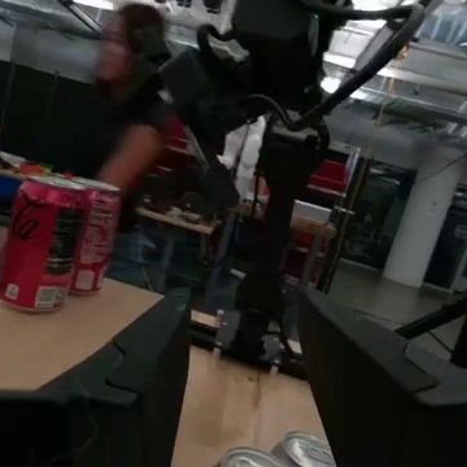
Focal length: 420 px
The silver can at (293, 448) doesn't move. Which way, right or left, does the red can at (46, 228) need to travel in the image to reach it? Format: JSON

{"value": "right"}

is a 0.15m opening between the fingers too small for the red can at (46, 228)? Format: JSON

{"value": false}

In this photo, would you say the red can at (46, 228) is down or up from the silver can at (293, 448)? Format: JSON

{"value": "up"}

